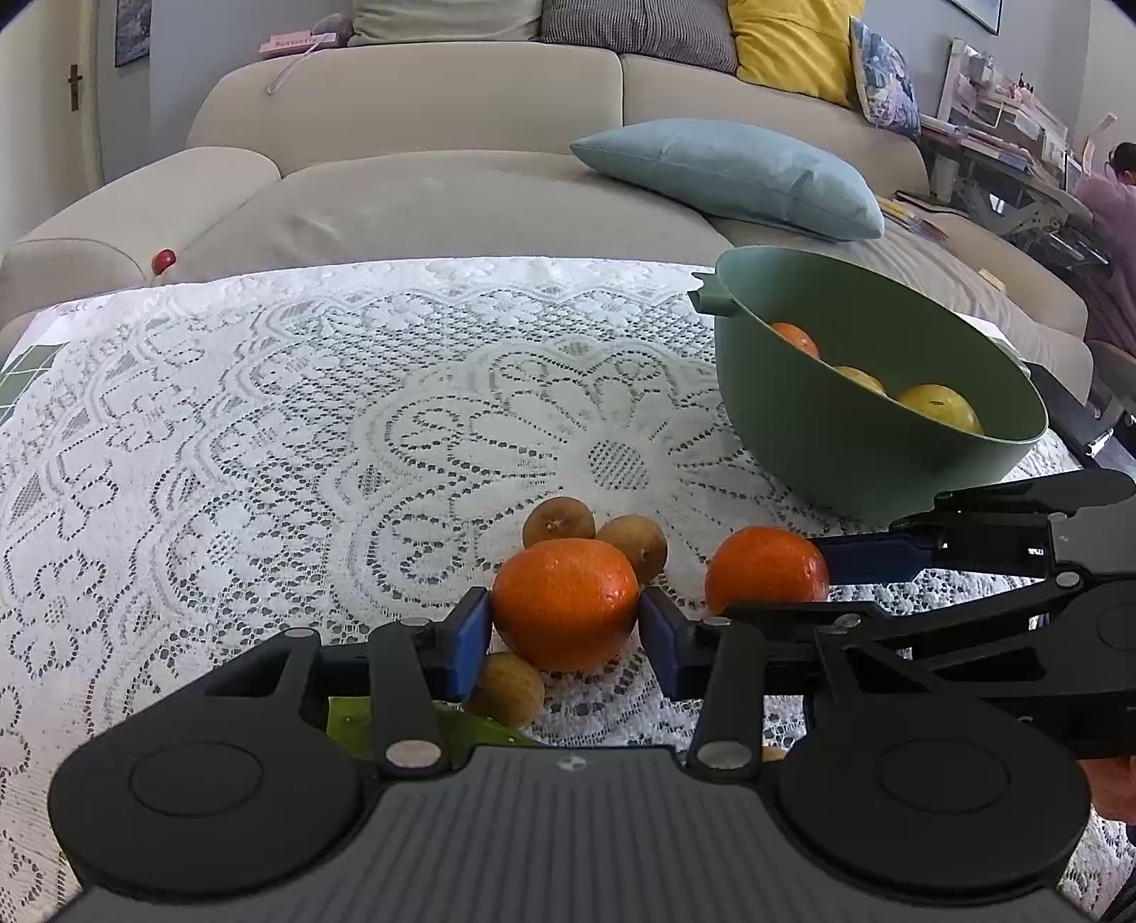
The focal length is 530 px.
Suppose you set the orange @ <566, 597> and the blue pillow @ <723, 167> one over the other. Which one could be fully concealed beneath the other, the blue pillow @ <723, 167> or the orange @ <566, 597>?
the orange
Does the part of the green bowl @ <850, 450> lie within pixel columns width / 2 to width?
yes
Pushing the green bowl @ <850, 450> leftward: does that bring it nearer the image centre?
yes
